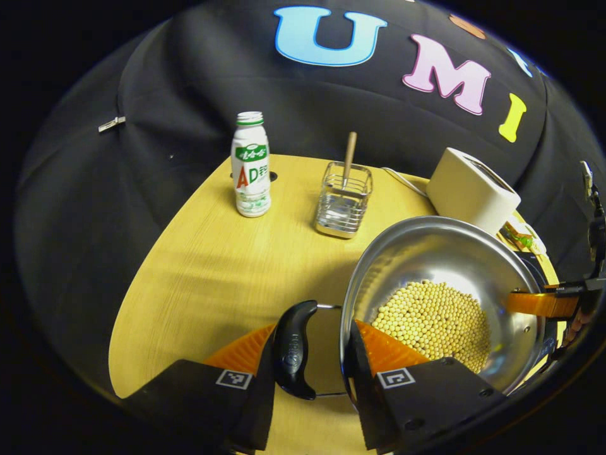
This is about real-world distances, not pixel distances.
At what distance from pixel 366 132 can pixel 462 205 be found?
0.38 metres

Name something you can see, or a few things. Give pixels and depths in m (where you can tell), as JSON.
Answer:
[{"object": "wire rack", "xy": [345, 202]}, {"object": "steel pot", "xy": [447, 246], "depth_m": 0.197}, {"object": "milk bottle", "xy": [251, 165], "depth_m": 0.258}]

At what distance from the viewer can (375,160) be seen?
0.61 m

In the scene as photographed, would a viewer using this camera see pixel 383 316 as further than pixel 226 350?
Yes

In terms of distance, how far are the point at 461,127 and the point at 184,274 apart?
871mm

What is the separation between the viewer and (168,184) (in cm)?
55.1

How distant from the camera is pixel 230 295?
0.21 metres

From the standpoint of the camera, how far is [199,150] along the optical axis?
0.53m

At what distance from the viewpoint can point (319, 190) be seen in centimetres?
40.7

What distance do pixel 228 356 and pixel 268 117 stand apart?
612 mm

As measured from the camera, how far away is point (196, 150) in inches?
20.67

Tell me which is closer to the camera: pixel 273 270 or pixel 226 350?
pixel 226 350

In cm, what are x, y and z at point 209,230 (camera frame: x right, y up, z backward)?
(-14.2, -0.5, -28.5)

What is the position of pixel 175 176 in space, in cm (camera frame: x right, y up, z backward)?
(-42.5, 19.3, -55.7)

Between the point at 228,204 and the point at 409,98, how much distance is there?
613 mm

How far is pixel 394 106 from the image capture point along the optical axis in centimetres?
46.1

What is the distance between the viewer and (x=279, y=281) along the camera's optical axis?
9.38 inches

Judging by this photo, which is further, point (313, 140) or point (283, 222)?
point (313, 140)
